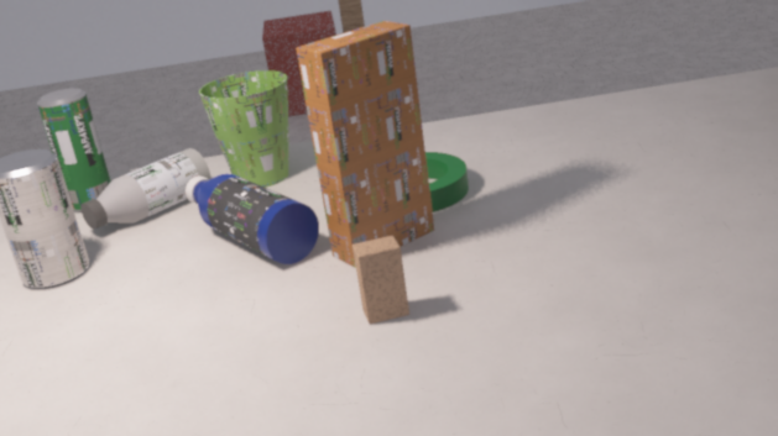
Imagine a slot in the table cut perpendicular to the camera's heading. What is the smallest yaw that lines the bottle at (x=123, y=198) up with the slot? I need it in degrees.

Approximately 46°.

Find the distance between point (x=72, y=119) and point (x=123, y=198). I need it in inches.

Approximately 4.4 inches.

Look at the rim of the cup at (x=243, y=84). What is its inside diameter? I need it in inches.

Approximately 3.8 inches.

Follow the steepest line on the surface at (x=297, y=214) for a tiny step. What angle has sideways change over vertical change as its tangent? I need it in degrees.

Approximately 0°.

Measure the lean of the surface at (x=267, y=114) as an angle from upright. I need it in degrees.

Approximately 8°.

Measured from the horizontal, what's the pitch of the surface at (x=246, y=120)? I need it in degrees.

Approximately 82°.

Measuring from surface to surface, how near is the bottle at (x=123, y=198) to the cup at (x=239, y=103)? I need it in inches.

Approximately 0.9 inches.

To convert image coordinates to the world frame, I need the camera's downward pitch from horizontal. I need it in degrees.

Approximately 25°.

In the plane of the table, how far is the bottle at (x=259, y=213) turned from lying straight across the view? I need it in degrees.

Approximately 50°.

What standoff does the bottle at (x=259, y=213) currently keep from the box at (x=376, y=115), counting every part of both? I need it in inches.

Approximately 0.7 inches.

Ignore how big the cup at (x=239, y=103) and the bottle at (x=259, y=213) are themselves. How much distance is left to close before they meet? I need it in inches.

Approximately 2.0 inches.

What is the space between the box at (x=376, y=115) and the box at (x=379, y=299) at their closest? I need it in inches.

Approximately 3.0 inches.

